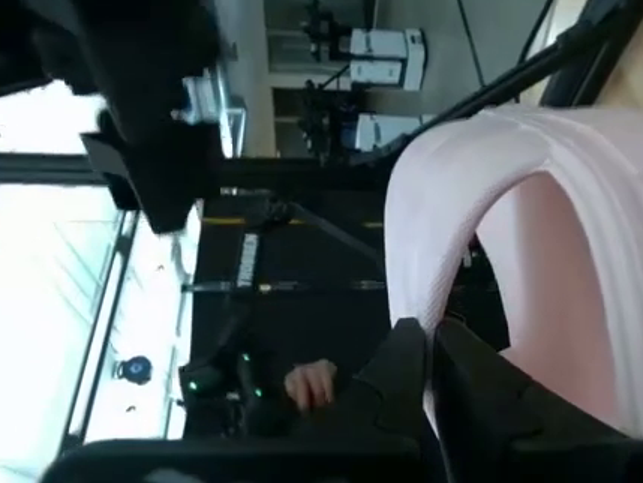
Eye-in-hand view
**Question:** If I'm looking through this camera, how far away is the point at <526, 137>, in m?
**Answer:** Its depth is about 0.100 m.

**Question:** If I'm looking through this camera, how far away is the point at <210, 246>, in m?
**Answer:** Its depth is about 2.465 m.

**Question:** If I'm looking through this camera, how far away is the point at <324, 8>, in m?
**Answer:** Its depth is about 4.619 m.

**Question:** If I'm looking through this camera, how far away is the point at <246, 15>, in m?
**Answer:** Its depth is about 4.762 m.

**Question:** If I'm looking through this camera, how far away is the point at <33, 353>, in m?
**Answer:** Its depth is about 2.975 m.

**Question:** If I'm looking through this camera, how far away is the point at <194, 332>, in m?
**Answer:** Its depth is about 2.201 m.

